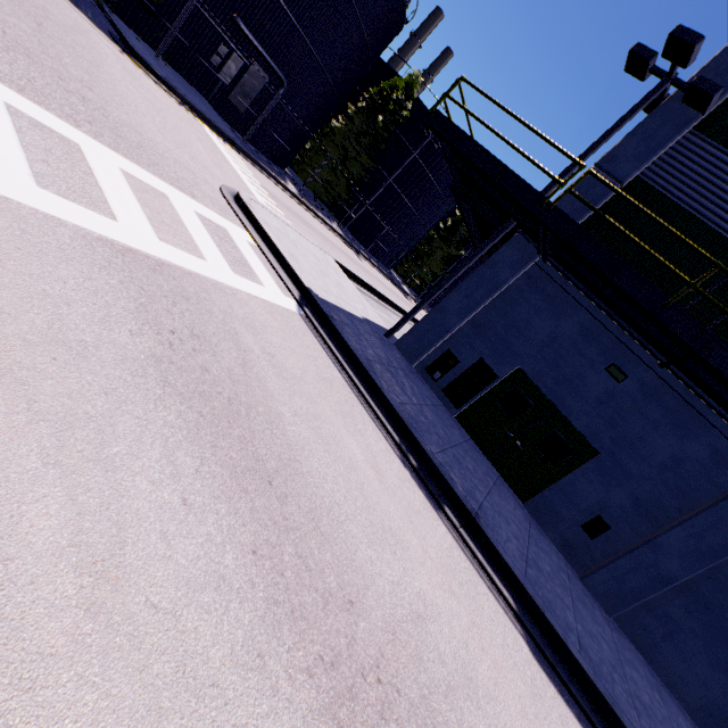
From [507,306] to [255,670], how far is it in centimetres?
1042

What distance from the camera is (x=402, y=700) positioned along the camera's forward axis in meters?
2.94

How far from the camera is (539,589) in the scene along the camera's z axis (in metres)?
6.37

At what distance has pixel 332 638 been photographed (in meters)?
2.84

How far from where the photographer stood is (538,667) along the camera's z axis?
502cm

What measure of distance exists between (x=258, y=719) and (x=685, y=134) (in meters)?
13.9

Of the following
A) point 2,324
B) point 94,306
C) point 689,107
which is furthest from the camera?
point 689,107

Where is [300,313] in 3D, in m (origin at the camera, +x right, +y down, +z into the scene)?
(-1.34, -1.07, 7.73)

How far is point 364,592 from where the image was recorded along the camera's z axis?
3.46 m

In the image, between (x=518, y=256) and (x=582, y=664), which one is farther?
(x=518, y=256)

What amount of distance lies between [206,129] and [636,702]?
2060cm

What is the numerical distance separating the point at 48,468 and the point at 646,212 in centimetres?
926

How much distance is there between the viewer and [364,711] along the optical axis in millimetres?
2627

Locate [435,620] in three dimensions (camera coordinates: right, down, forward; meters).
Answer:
(0.78, 2.80, 3.98)

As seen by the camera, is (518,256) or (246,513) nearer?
(246,513)

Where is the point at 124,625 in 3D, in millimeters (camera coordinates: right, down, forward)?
(-1271, 1385, 1932)

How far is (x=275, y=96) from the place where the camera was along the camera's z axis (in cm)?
2062

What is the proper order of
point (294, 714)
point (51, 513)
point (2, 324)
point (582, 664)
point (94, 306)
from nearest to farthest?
point (51, 513), point (294, 714), point (2, 324), point (94, 306), point (582, 664)

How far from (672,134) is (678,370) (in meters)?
6.01

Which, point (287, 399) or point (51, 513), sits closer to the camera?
point (51, 513)

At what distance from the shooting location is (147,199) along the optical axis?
19.0 feet

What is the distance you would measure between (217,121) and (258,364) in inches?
683

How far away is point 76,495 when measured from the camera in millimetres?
2180
